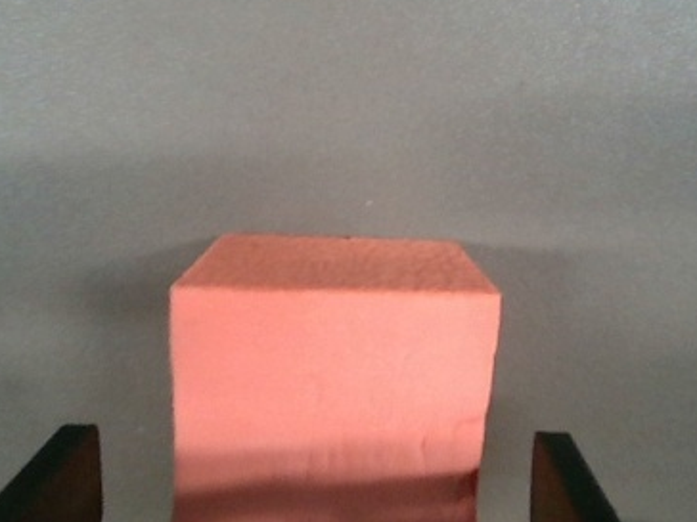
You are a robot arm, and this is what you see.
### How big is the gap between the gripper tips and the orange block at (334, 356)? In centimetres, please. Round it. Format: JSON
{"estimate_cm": 5}

